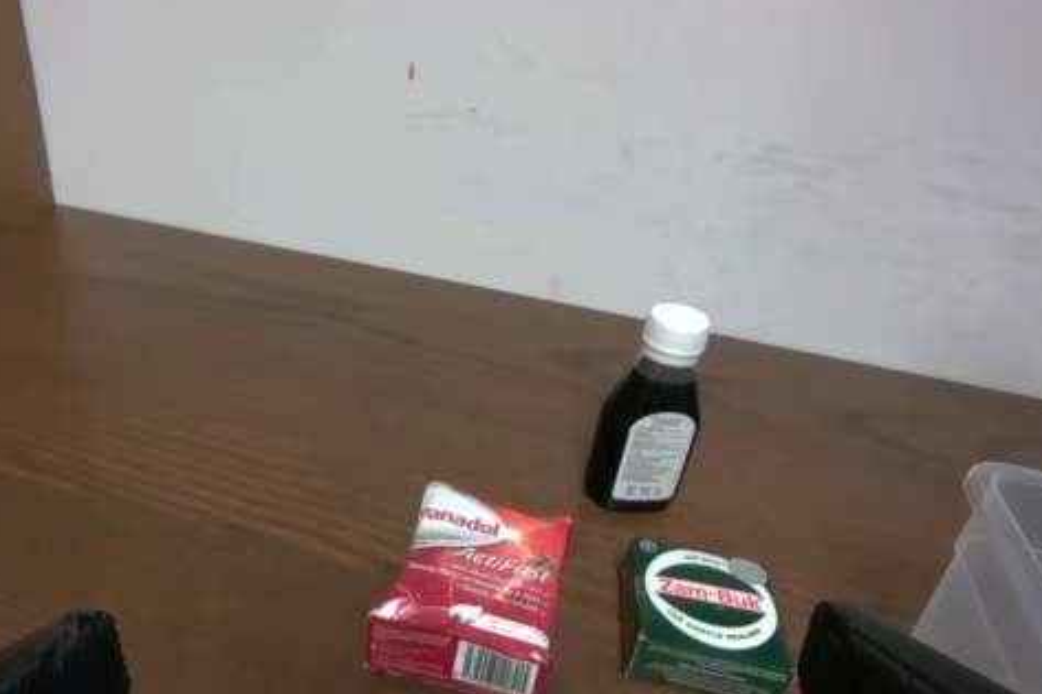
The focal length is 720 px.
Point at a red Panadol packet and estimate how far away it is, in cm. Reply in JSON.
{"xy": [463, 615], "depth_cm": 26.7}
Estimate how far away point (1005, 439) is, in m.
0.497
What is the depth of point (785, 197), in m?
0.531
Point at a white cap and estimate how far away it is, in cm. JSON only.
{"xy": [677, 324], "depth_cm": 33.5}
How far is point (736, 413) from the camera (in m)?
0.492
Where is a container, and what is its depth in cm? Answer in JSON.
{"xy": [1036, 611], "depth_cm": 21.6}
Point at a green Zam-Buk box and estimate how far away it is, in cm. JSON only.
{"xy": [701, 631], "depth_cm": 28.7}
